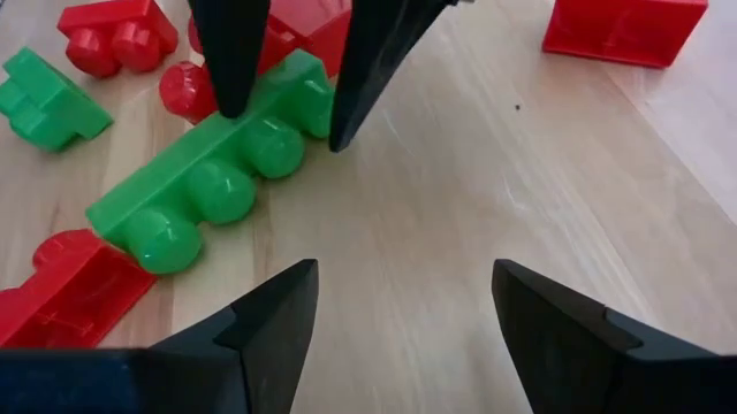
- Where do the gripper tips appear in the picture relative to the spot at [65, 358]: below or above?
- above
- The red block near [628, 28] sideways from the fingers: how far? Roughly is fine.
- right by 12 centimetres
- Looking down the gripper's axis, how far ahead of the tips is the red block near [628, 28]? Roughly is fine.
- approximately 11 centimetres
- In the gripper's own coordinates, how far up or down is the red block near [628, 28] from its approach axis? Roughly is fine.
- up by 8 centimetres
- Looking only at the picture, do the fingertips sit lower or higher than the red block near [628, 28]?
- lower
